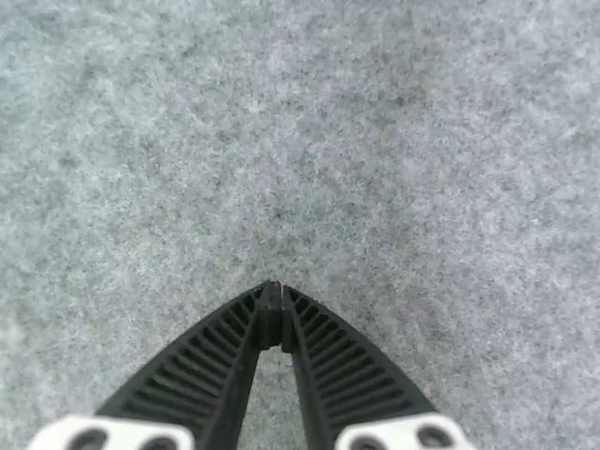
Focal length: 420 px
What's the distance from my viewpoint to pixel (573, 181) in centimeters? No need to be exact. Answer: 14
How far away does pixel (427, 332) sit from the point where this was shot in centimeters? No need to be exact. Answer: 14
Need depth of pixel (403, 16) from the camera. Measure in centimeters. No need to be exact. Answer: 15
